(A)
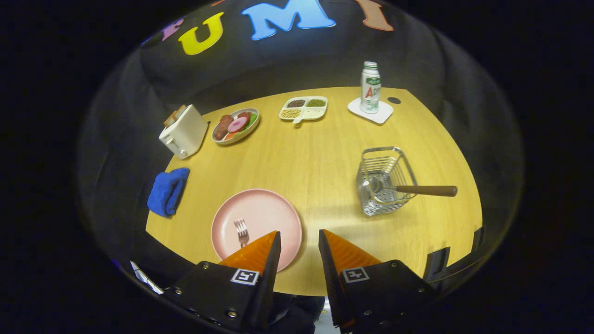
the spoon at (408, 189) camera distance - 16.1 cm
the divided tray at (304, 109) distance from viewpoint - 47.2 cm
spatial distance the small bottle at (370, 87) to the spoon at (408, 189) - 35.1 cm
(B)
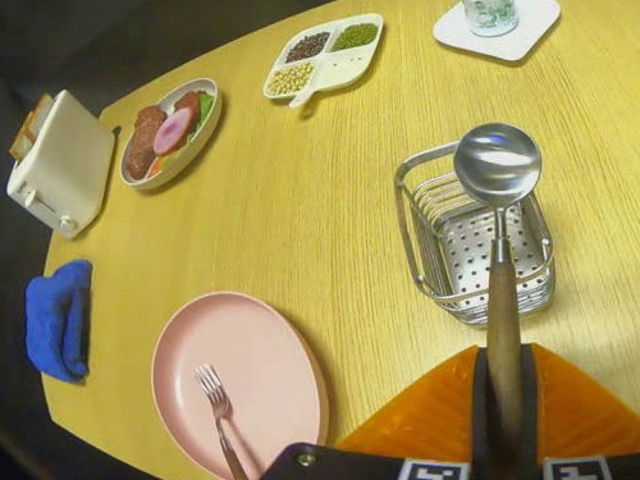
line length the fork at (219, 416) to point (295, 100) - 38.2 cm
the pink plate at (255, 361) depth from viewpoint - 34.1 cm
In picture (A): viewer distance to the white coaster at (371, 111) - 40.3 cm
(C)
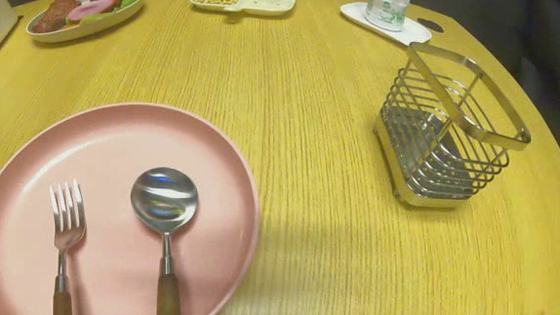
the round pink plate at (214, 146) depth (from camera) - 21.9 cm
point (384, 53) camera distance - 40.0 cm
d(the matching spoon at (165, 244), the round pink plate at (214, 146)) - 8.6 cm
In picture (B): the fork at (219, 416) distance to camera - 34.1 cm
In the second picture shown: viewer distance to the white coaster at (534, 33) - 35.4 cm
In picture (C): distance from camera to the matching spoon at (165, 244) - 16.7 cm
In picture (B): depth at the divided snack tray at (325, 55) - 50.4 cm
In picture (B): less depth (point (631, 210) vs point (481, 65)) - point (631, 210)
